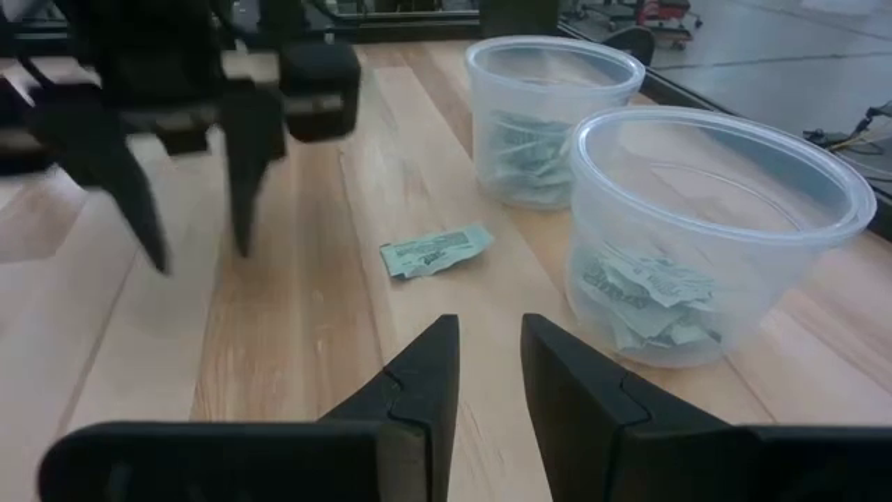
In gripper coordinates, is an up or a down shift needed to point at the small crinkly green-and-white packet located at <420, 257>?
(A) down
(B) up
(A) down

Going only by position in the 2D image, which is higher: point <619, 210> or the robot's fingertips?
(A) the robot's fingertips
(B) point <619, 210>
(B) point <619, 210>

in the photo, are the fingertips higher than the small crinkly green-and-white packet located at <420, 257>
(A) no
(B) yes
(A) no

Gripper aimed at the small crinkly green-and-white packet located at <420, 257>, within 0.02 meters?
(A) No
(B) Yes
(A) No

